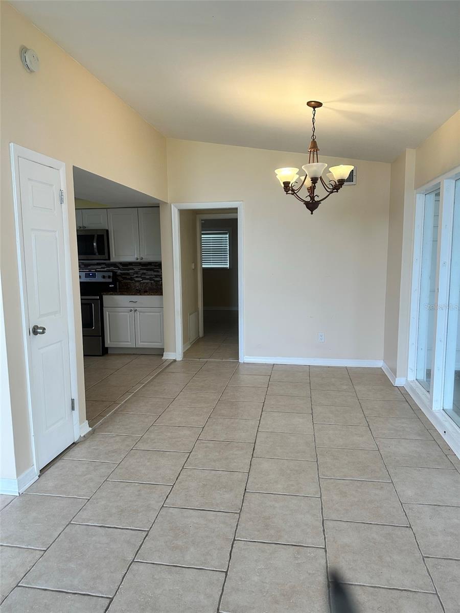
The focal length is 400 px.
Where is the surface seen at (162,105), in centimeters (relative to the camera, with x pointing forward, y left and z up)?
(354, 59, 176)

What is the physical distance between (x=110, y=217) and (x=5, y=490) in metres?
3.85

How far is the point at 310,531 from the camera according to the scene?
1.98 meters

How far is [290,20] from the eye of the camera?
1.90 metres

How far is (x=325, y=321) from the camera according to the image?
4785mm

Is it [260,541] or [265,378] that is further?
[265,378]

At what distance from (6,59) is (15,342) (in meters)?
1.50

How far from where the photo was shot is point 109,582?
1679 mm

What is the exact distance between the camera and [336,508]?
7.06ft

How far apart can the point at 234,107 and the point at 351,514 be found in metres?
3.00

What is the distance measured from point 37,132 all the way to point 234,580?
256 cm

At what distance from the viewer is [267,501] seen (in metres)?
2.22

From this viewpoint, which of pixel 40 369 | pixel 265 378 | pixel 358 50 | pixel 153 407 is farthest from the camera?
pixel 265 378

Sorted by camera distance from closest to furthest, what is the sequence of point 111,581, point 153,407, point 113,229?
point 111,581, point 153,407, point 113,229

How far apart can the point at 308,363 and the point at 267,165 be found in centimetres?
239

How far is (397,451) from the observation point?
2770 millimetres

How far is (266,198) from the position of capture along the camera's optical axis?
4.72 m

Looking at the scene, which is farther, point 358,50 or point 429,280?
point 429,280

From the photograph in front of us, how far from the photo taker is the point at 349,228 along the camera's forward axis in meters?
4.62

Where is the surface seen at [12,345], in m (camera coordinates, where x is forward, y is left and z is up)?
(2.22, 1.20, -0.21)

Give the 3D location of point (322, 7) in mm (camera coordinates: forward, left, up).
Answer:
(1758, -401, 1302)

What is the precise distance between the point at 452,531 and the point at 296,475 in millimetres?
847

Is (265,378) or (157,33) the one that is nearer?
(157,33)
